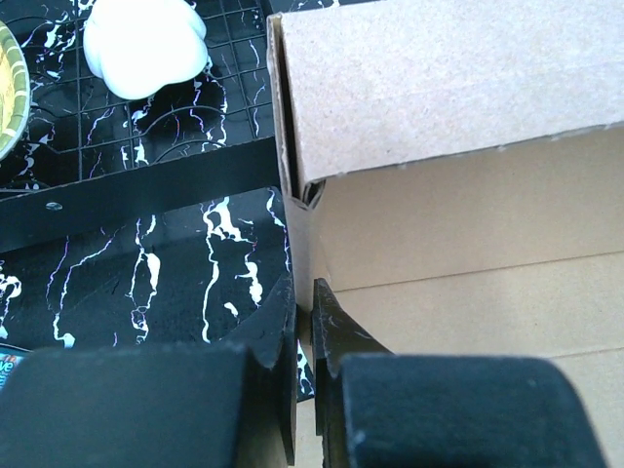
Comparing the point at [608, 402] and the point at [193, 58], the more distant object is the point at [193, 58].
Comparing the point at [410, 280] and the point at [174, 146], the more distant object is the point at [174, 146].
The point at [241, 284] has a depth from the camera of 25.4 cm.
